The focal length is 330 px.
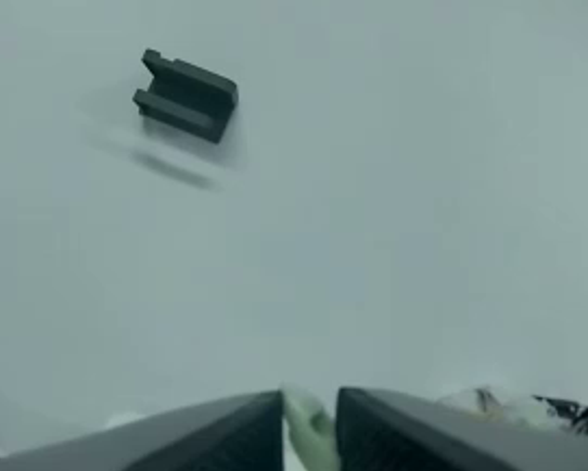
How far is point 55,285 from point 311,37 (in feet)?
2.42

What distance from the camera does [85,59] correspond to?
557 mm

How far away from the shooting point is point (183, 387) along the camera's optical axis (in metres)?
0.65

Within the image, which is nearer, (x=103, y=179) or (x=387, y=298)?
(x=103, y=179)

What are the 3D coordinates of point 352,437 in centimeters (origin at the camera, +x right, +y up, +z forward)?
(2.0, -6.9, 10.0)

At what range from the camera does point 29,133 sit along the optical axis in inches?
21.89

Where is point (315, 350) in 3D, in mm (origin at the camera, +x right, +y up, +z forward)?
(46, -247, 677)

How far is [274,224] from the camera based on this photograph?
640 mm

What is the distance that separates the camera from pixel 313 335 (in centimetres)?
67.2

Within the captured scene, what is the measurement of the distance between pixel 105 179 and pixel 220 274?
0.980ft

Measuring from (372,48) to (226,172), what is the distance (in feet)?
1.32

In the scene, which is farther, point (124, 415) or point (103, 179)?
point (103, 179)

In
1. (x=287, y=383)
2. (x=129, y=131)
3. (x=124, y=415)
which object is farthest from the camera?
(x=287, y=383)

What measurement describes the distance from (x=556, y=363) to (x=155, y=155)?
118.4 cm

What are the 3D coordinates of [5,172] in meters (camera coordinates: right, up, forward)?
(-0.610, 0.130, 0.555)

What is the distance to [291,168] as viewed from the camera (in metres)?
0.63

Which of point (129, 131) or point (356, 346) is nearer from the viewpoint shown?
point (129, 131)

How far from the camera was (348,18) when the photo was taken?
0.61 m

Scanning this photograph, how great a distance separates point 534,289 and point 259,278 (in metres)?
0.70

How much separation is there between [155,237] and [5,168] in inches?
14.63

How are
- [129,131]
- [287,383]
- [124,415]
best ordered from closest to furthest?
[124,415], [129,131], [287,383]

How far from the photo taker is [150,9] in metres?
0.56

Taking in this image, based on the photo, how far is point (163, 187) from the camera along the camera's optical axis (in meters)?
0.61
